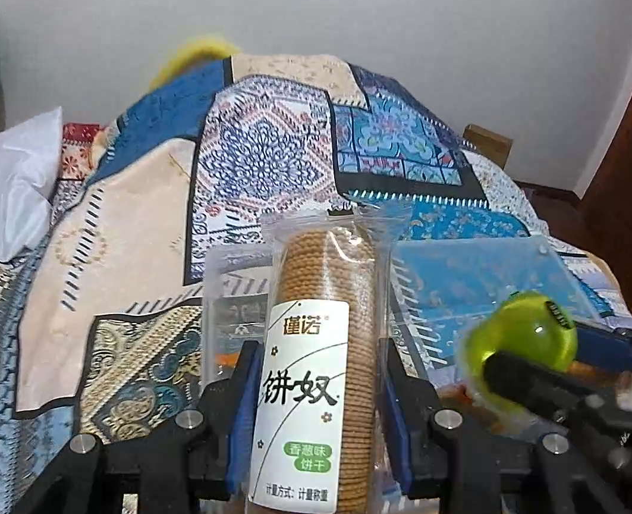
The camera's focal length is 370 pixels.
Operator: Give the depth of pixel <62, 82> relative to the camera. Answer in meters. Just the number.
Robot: 1.034
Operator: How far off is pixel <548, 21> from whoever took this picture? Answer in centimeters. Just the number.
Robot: 111.5
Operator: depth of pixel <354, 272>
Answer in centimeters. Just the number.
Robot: 10.7
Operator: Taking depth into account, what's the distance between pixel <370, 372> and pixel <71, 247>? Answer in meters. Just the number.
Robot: 0.309
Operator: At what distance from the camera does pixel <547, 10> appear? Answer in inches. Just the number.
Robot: 42.4
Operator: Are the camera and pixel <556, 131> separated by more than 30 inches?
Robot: yes
